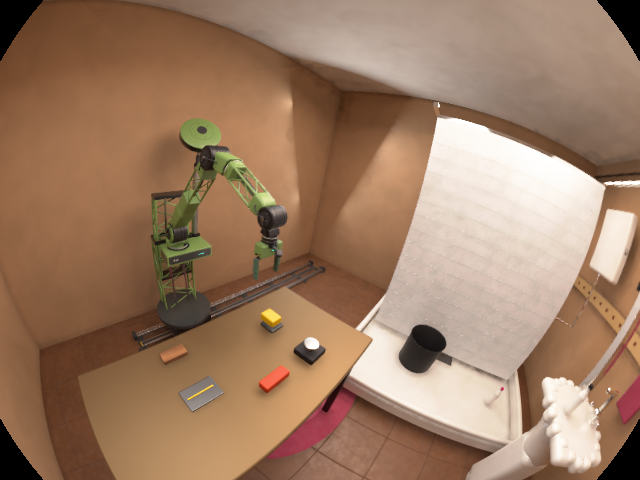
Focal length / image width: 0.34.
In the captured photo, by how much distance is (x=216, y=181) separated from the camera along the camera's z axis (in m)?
1.885

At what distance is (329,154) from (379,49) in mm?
1869

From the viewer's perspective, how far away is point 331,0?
814 millimetres

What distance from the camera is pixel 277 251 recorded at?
79.4cm

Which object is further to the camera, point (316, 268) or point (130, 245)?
point (316, 268)

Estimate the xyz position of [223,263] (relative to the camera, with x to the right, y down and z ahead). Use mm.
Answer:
(-1087, 265, 2315)

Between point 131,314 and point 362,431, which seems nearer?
point 362,431

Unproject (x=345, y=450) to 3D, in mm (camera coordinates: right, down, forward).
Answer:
(166, 1369, 964)

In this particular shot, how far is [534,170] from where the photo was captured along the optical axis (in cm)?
101.0

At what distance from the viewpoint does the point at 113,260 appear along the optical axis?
124.3 centimetres

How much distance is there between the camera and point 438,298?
5.394ft

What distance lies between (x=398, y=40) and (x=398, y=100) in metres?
1.356

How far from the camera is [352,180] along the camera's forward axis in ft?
9.981

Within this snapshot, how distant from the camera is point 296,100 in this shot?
2.237 metres

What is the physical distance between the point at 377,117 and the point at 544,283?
272.6 centimetres

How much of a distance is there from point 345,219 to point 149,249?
8.384 ft

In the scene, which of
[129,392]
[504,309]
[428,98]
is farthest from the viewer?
[428,98]

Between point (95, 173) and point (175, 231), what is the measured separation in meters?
0.829

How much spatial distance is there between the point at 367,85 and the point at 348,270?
2.698 meters

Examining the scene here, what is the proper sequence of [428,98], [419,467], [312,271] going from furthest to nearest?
[312,271], [428,98], [419,467]

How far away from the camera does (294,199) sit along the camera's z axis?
2938mm

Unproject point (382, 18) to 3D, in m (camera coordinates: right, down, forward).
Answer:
(0.426, -1.508, 0.914)

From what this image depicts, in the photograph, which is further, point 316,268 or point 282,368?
point 316,268
